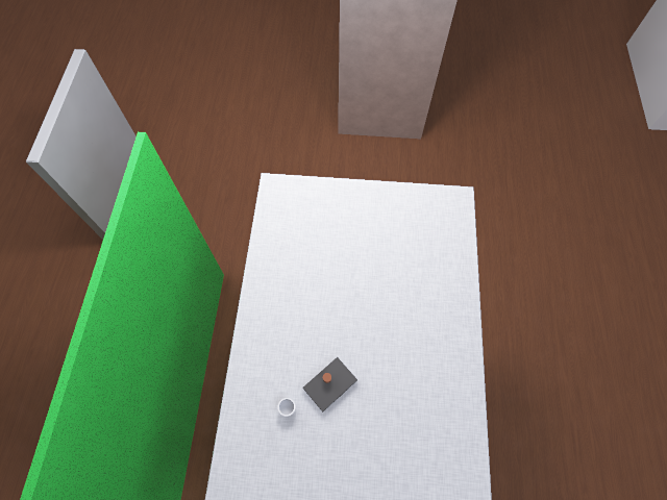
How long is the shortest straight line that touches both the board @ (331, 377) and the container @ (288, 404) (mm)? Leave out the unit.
33
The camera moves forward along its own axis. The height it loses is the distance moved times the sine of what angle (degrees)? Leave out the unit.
65
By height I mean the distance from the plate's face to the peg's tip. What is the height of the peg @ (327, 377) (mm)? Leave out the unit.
16
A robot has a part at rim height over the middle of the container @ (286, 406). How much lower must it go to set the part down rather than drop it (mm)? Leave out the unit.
16
